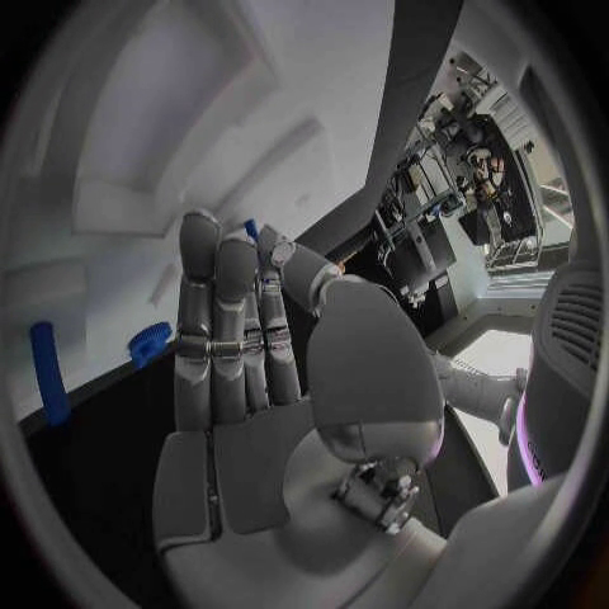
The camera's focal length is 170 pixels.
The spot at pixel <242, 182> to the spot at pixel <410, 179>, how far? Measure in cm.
136.3 centimeters.
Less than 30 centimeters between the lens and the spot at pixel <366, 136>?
Yes.
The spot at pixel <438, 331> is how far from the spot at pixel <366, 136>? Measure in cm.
389.4 centimeters.
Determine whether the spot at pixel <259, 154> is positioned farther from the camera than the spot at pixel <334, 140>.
No.
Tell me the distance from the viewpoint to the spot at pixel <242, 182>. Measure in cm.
9.0 centimeters.
